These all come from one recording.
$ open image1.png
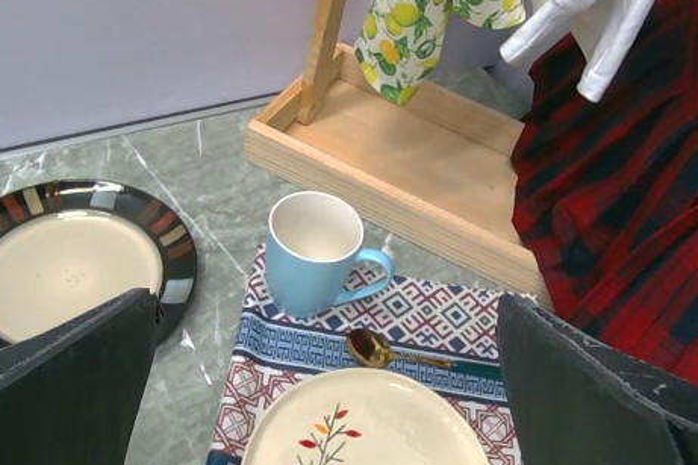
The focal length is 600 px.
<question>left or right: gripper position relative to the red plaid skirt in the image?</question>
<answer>left</answer>
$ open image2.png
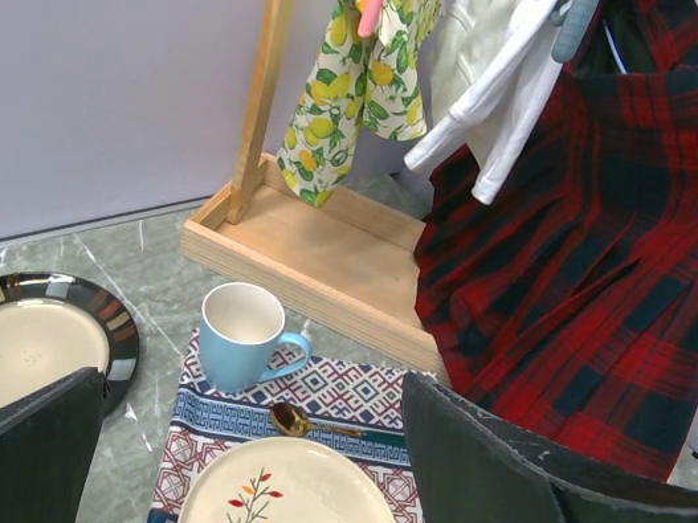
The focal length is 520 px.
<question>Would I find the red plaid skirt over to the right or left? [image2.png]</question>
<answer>right</answer>
